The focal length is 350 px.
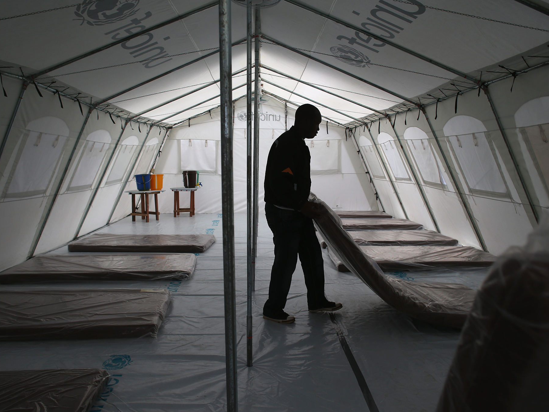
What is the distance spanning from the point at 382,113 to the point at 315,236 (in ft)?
12.2

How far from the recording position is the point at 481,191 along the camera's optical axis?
417cm

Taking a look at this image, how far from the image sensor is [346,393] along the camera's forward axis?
174 cm

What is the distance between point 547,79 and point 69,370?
12.1 feet

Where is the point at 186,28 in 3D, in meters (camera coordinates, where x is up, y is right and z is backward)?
(1.72, -0.86, -3.36)

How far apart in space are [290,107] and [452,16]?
6344 mm

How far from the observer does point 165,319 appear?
258 centimetres

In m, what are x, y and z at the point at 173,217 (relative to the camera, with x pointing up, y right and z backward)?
(-0.26, -2.29, -7.80)

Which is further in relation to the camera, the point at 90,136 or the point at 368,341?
the point at 90,136

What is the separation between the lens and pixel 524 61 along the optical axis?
2.66 meters

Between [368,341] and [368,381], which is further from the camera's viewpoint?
[368,341]

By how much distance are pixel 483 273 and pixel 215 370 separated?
10.2ft

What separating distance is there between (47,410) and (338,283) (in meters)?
2.55

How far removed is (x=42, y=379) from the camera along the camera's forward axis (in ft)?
5.49

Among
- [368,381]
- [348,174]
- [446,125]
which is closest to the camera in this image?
[368,381]

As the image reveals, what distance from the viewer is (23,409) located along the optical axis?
1458 mm

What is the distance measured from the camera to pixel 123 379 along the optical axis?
183 centimetres

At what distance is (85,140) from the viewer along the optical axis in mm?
4638

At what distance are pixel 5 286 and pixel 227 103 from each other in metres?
3.41

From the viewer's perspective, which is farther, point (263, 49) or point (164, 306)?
point (263, 49)

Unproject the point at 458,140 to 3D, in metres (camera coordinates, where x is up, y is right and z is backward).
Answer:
(0.78, 2.19, -4.18)

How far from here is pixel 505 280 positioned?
65cm

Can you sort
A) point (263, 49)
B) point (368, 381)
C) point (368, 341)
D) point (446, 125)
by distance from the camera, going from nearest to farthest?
point (368, 381)
point (368, 341)
point (446, 125)
point (263, 49)
